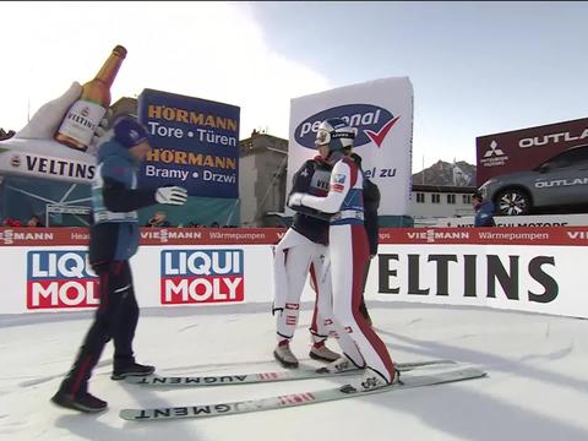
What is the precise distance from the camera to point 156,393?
120 inches

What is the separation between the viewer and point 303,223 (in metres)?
3.73

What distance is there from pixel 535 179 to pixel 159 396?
8950mm

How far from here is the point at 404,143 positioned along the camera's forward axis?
11089 millimetres

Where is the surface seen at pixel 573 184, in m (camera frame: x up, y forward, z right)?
(0.68, 9.06, 5.27)

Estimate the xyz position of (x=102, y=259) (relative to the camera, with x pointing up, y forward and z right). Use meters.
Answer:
(-0.23, 2.74, -1.17)

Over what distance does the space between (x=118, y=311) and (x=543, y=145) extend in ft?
37.7

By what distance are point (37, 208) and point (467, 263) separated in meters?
8.67

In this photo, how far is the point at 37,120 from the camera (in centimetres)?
1027

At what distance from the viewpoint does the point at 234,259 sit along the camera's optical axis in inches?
280

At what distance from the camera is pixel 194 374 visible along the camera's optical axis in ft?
11.5

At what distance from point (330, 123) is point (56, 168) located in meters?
8.57

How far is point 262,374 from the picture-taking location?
3389 millimetres

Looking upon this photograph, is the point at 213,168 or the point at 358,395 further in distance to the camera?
the point at 213,168

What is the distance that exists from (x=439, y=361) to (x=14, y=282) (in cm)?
528

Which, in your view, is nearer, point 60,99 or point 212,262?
point 212,262

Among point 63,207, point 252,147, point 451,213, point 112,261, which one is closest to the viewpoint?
point 112,261

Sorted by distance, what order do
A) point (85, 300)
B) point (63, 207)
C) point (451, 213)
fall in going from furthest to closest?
point (451, 213) > point (63, 207) > point (85, 300)

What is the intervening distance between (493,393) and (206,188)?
390 inches

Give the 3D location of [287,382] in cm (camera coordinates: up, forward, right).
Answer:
(-116, 330, -5)

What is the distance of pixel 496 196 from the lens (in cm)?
1019

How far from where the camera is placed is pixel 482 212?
8133 millimetres

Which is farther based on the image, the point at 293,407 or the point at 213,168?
the point at 213,168
